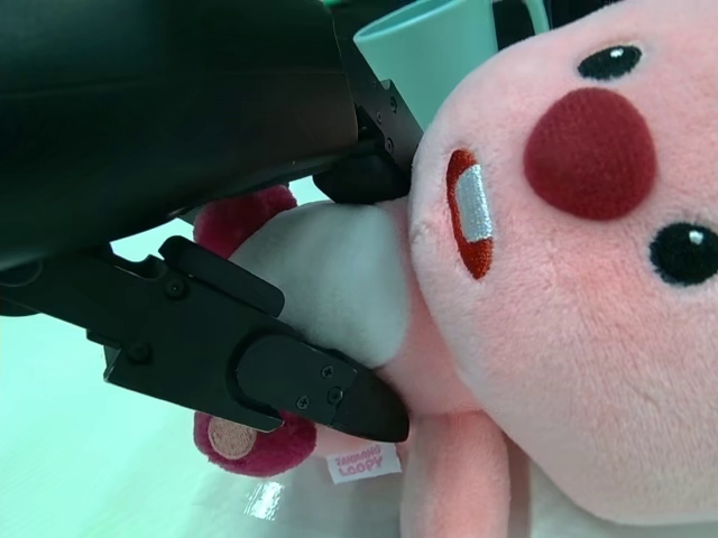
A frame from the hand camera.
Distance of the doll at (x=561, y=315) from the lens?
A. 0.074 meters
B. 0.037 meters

A

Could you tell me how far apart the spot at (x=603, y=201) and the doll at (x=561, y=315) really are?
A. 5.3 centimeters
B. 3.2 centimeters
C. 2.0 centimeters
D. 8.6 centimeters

C

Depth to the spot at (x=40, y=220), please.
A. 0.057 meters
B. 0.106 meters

A

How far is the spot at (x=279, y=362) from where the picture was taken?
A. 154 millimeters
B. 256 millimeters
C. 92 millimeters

C

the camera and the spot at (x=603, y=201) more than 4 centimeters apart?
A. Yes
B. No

A

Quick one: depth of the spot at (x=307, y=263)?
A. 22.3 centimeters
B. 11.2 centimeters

B

